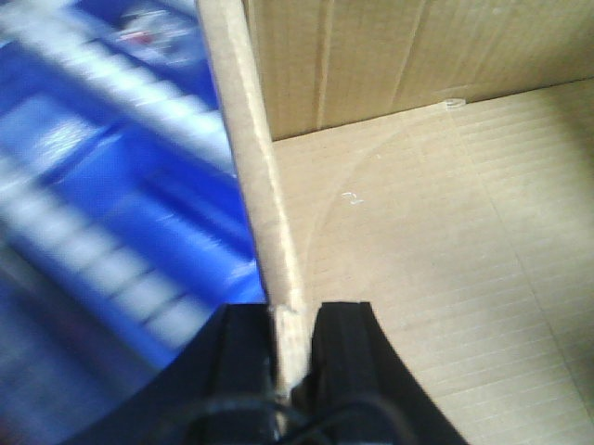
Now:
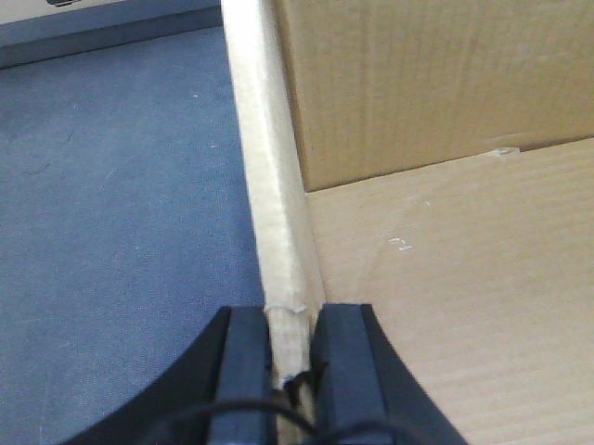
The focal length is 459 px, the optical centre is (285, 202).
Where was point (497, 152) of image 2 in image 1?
[445, 104]
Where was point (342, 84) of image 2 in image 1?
[298, 34]
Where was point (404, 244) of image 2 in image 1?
[355, 198]
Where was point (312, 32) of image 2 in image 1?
out of view
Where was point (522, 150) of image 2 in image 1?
[467, 102]
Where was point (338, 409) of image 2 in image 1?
on the gripper
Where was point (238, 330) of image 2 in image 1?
on the gripper
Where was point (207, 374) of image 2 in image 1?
on the gripper
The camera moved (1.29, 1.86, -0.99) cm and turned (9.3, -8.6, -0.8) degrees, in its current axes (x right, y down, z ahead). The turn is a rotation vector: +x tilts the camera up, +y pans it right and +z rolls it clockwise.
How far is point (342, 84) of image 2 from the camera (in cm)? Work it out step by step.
In image 1: (298, 34)
Lens distortion: small
With the camera's turn undone = (298, 34) rotated by (-9.3, 8.6, 0.8) degrees = (368, 113)
Shift in y = 113 - 84 = 29 px
Pixels from centre = 113 - 202 = -89 px
Depth = (focal length * move down - pixels from centre * move ahead) / shift = (459 * 1.86 - (-89) * (-0.99)) / 29 = (853.74 - 88.11) / 29 = 765.63 / 29 = 26.4 cm
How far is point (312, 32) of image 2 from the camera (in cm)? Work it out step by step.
In image 1: out of view, so can't triangulate
Estimated depth: about 22.5 cm
